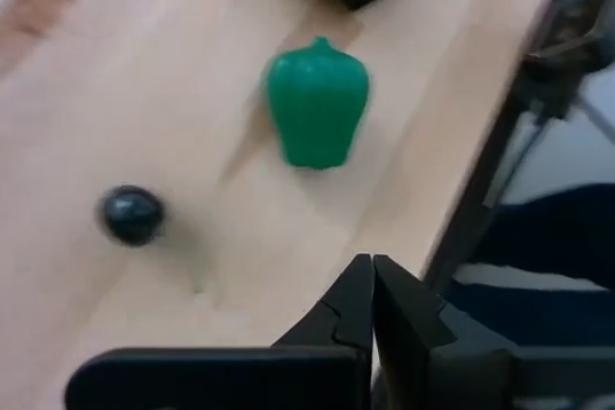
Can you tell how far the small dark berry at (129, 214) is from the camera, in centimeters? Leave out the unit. 14.3
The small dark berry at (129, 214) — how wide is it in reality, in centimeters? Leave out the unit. 2.5
